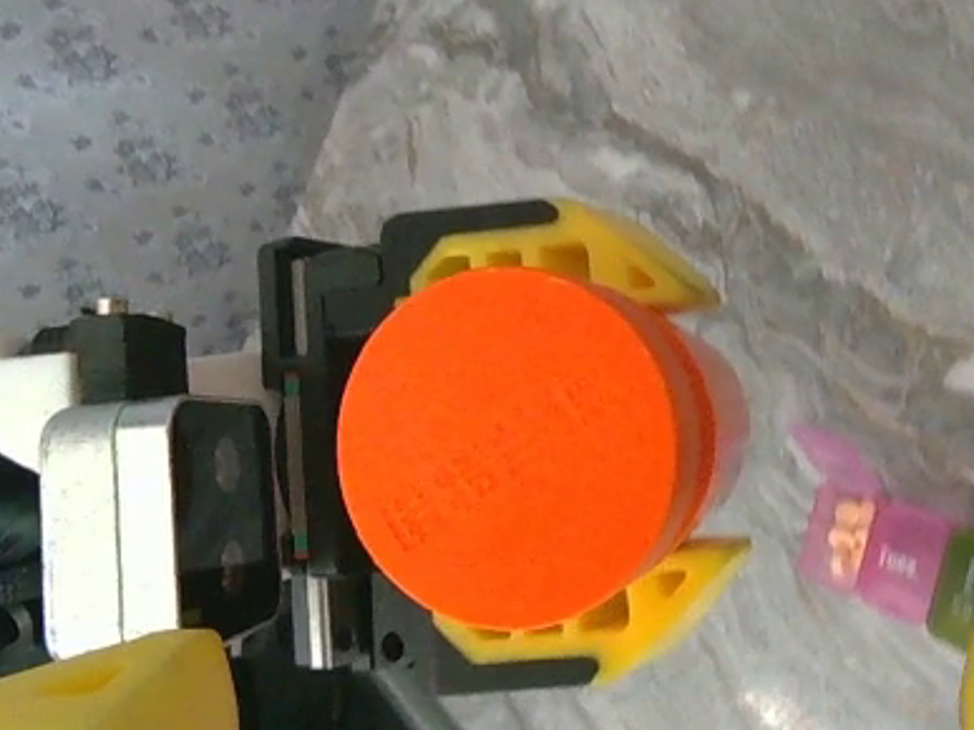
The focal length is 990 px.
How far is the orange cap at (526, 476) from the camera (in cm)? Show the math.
Real span: about 4.9 cm
Edge pixels: (526, 270), (526, 628)
Apparent span = 628 - 270 = 358 px
Depth = focal length * real span / apparent span = 990 * 4.9 / 358 = 13.6 cm
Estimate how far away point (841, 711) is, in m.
0.39
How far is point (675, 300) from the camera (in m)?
0.20
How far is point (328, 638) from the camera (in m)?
0.21
